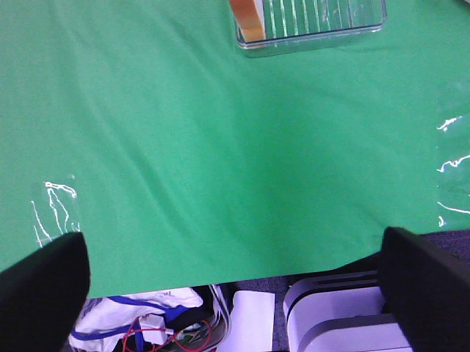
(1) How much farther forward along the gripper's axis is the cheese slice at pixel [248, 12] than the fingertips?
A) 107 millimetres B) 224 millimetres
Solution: B) 224 millimetres
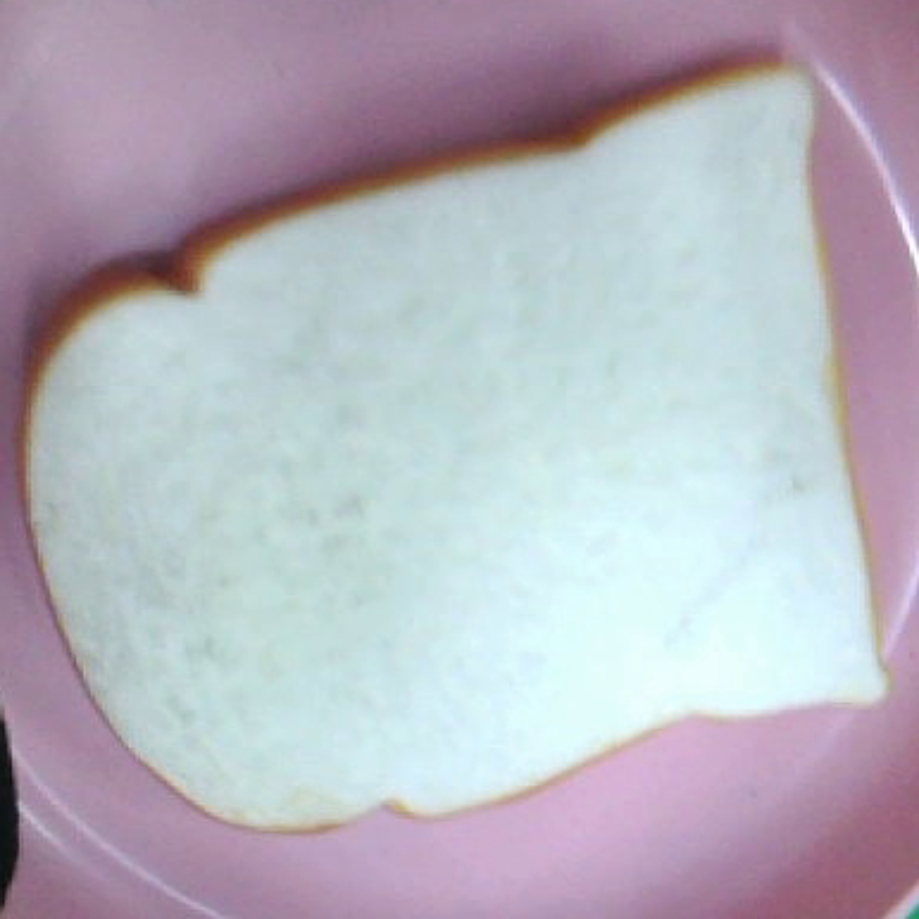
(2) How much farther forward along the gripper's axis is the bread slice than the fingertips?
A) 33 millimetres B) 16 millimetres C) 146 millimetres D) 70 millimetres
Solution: D) 70 millimetres
